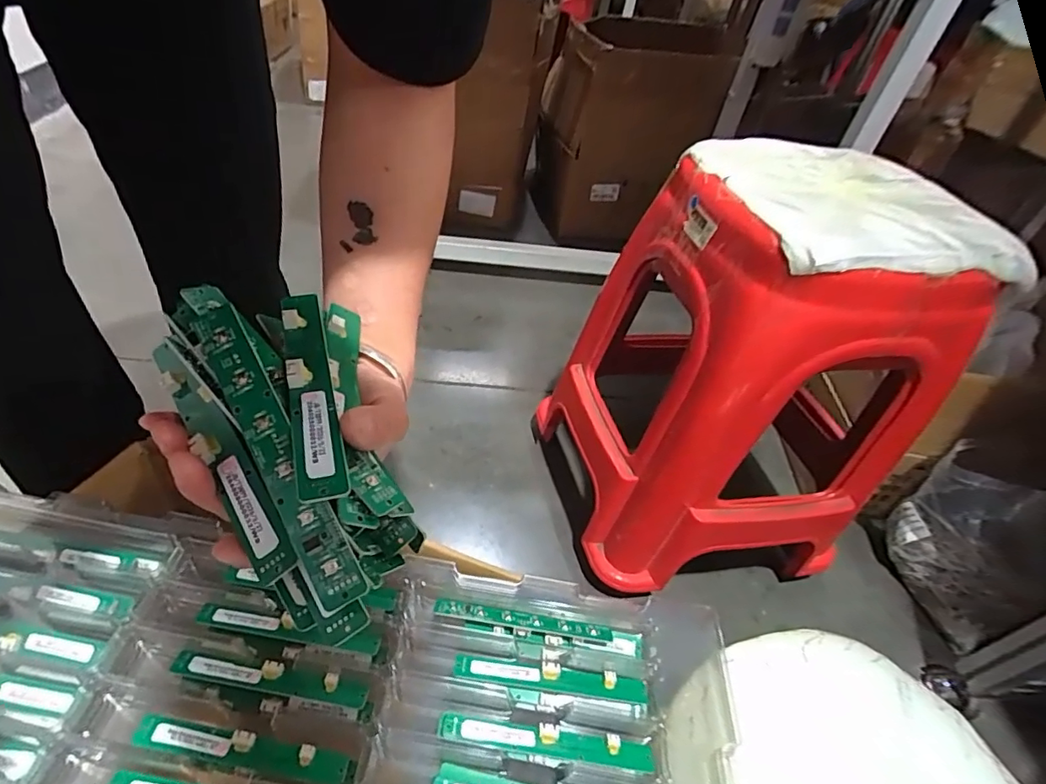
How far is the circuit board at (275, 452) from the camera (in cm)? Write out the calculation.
Edge pixels: (201, 288), (348, 603)
Actual size ≈ 14.2 cm
Apparent size = √((348 − 201)² + (603 − 288)²) = 348 px
Focal length ≈ 540 px
Distance = focal length × actual size / apparent size = 540 × 14.2 / 348 = 22.0 cm
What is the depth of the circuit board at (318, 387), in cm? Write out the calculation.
Edge pixels: (302, 295), (323, 501)
Actual size ≈ 9.1 cm
Apparent size = √((323 − 302)² + (501 − 295)²) = 207 px
Distance = focal length × actual size / apparent size = 540 × 9.1 / 207 = 23.7 cm
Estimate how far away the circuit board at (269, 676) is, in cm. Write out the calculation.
Edge pixels: (174, 659), (368, 697)
Actual size ≈ 14.1 cm
Apparent size = √((368 − 174)² + (697 − 659)²) = 198 px
Distance = focal length × actual size / apparent size = 540 × 14.1 / 198 = 38.5 cm
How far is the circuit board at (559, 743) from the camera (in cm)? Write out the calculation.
Edge pixels: (438, 723), (655, 759)
Actual size ≈ 14.9 cm
Apparent size = √((655 − 438)² + (759 − 723)²) = 220 px
Distance = focal length × actual size / apparent size = 540 × 14.9 / 220 = 36.6 cm
